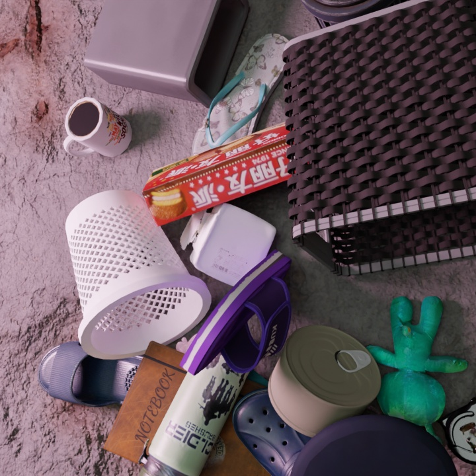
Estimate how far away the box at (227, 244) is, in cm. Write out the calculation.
Edges: (188, 220), (263, 259)
Physical span ≈ 12.8 cm
Span in the image = √((263 - 188)² + (259 - 220)²) = 85 px
Focal length ≈ 610 px
Distance from the camera = focal length × physical span / span in the image = 610 × 12.8 / 85 = 91.9 cm
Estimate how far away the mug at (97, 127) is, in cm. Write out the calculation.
Edges: (64, 126), (131, 126)
Physical span ≈ 11.3 cm
Span in the image = 131 - 64 = 67 px
Distance from the camera = focal length × physical span / span in the image = 610 × 11.3 / 67 = 102.9 cm
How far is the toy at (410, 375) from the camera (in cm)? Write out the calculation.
Edges: (436, 296), (436, 438)
Physical span ≈ 18.2 cm
Span in the image = 438 - 296 = 142 px
Distance from the camera = focal length × physical span / span in the image = 610 × 18.2 / 142 = 78.2 cm
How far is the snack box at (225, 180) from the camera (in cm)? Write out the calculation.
Edges: (145, 201), (286, 151)
Physical span ≈ 21.8 cm
Span in the image = √((286 - 145)² + (201 - 151)²) = 150 px
Distance from the camera = focal length × physical span / span in the image = 610 × 21.8 / 150 = 88.7 cm
